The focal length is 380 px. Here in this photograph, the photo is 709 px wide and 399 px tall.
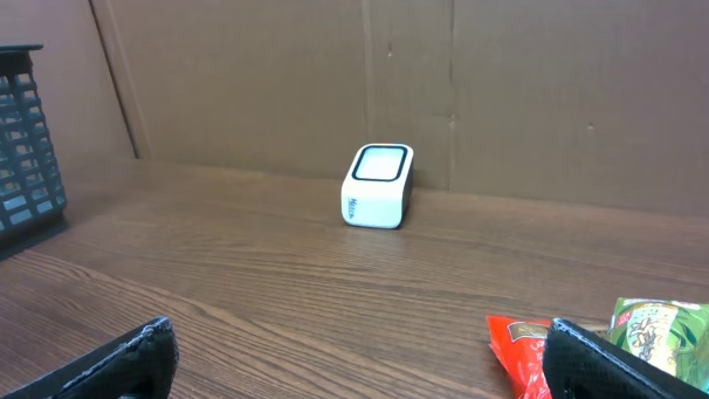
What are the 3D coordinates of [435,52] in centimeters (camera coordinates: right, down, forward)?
(12.4, -22.5, 57.7)

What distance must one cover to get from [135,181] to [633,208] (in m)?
0.93

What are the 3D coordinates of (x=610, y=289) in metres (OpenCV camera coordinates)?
(0.263, 0.093, 0.384)

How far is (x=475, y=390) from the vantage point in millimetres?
292

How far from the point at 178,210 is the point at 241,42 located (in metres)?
0.34

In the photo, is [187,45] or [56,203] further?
[187,45]

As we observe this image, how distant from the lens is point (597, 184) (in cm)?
54.4

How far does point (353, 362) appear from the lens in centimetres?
32.8

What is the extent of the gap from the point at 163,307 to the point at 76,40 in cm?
82.1

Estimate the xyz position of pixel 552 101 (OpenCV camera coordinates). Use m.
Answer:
(0.280, -0.139, 0.530)

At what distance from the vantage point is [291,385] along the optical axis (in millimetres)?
311

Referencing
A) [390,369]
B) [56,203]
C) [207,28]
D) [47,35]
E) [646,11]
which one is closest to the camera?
[390,369]

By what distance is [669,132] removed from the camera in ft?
1.58

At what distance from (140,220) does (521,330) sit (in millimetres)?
599

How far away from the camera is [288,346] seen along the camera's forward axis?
13.79 inches

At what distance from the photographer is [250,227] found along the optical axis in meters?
0.58

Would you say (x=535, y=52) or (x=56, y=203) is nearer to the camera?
(x=535, y=52)

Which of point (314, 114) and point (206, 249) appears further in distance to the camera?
point (314, 114)

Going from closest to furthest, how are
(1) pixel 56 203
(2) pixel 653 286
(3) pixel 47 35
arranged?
(2) pixel 653 286 < (1) pixel 56 203 < (3) pixel 47 35

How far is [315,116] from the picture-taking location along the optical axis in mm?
723

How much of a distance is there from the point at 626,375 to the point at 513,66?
0.55 metres

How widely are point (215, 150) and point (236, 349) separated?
62.9 cm

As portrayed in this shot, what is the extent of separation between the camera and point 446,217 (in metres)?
0.56
